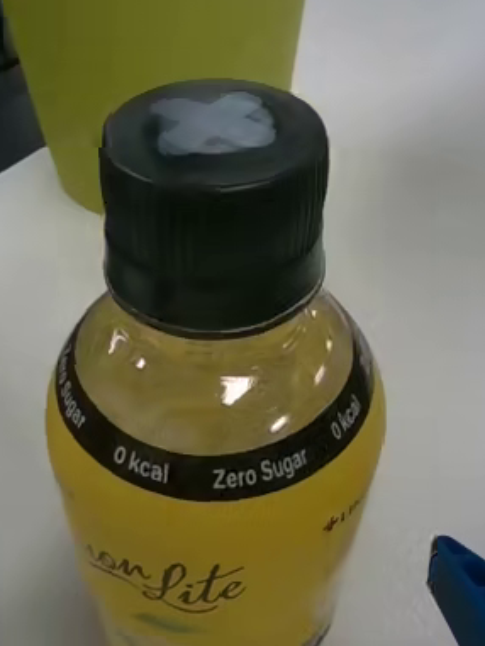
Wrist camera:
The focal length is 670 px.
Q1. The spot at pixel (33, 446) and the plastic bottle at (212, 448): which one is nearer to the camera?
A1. the plastic bottle at (212, 448)

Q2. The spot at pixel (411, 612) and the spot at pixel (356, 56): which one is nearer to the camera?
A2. the spot at pixel (411, 612)

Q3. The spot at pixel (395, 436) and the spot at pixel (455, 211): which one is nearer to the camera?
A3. the spot at pixel (395, 436)

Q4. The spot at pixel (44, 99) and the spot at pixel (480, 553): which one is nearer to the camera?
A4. the spot at pixel (480, 553)

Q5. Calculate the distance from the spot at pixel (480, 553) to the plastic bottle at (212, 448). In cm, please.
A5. 20.8 centimetres

